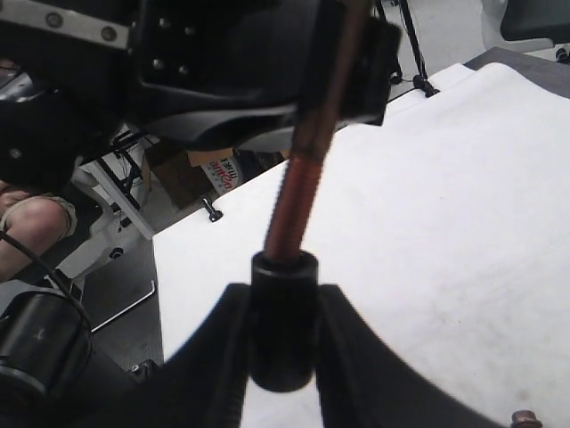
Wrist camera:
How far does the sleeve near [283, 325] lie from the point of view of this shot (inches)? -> 4.2 in.
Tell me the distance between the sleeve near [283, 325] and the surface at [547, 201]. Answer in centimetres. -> 44.2 cm.
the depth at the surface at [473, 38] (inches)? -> 93.2 in.
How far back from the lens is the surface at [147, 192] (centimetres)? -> 248.1 cm.
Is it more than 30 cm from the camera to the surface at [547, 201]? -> Yes.
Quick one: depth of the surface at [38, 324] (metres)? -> 0.395 m.
